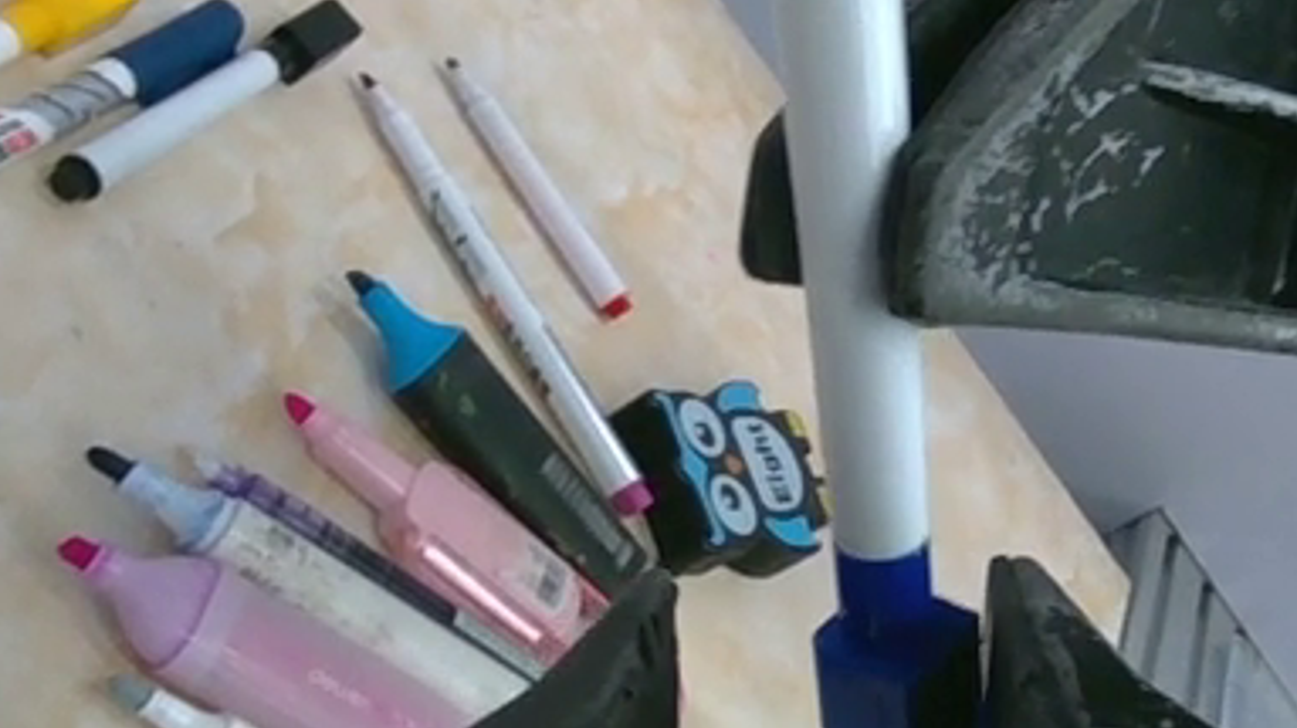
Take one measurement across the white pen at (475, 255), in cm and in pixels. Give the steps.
Real size ≈ 13.4 cm
Opposite edges: (361, 75), (639, 512)
Size in pixels = √((639 - 361)² + (512 - 75)²) = 518 px
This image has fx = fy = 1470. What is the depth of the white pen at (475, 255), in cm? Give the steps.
Distance from the camera = focal length · real size / size in pixels = 1470 · 13.4 / 518 = 38.0 cm
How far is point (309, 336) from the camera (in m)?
0.33
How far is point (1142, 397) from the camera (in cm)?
67.6
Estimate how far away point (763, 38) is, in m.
0.60
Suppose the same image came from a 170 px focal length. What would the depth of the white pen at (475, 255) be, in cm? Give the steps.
Distance from the camera = focal length · real size / size in pixels = 170 · 13.4 / 518 = 4.4 cm
